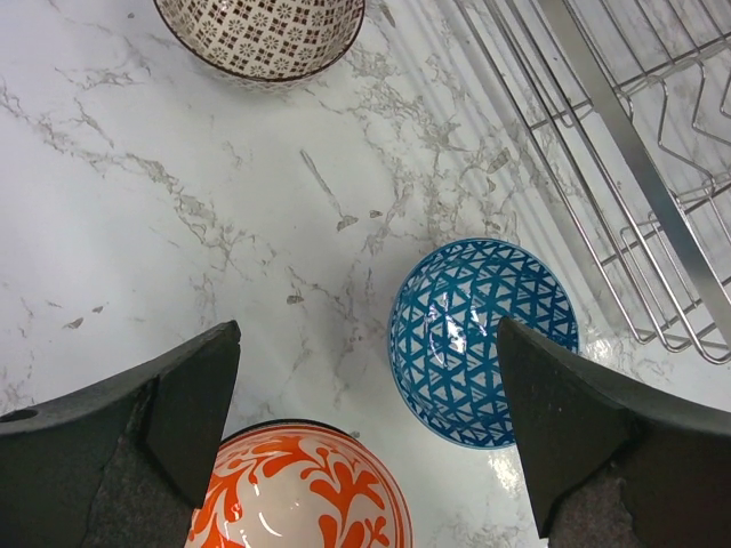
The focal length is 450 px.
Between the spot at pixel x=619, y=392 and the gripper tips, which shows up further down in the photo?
The spot at pixel x=619, y=392

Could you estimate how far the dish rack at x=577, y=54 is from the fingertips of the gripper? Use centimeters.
19.0 centimeters

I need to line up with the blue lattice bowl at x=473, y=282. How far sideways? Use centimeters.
6.8 centimeters to the right

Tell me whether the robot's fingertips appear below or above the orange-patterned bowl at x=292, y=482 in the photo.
Above

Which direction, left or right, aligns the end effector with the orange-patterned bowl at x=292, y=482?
Left

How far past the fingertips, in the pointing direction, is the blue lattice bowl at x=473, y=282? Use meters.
0.103 meters

